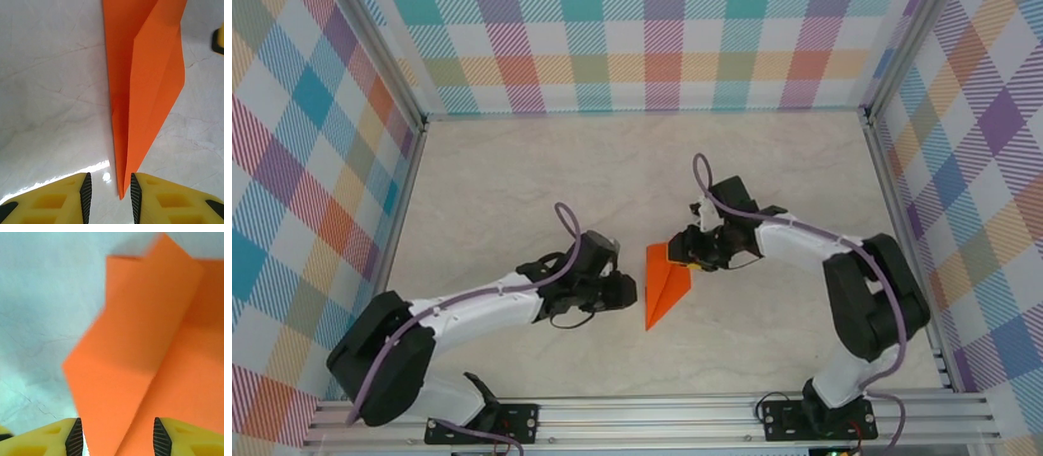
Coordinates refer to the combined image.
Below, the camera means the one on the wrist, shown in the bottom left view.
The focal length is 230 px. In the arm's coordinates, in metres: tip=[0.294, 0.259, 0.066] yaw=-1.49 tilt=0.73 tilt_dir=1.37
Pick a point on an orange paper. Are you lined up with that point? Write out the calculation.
Orange paper: at (182, 364)
Spot straight below the gripper: (179, 384)
Offset right in the image ~ 0.002 m
Offset up in the image ~ 0.013 m
Image right, in the arm's axes = (cos(yaw), sin(yaw)) = (cos(-1.49), sin(-1.49)) = (0.081, -0.997)
Image up, in the arm's axes = (-sin(yaw), cos(yaw)) = (0.997, 0.081)
Move = offset right * image right + offset up * image up = 0.002 * (0.081, -0.997) + 0.013 * (0.997, 0.081) = (0.013, -0.001) m
New position = tip + move = (0.294, 0.259) + (0.013, -0.001) = (0.307, 0.258) m
Distance to move = sqrt(0.013**2 + (-0.001)**2) = 0.013 m
Lined up (within 0.02 m)? 0.013 < 0.02, so yes
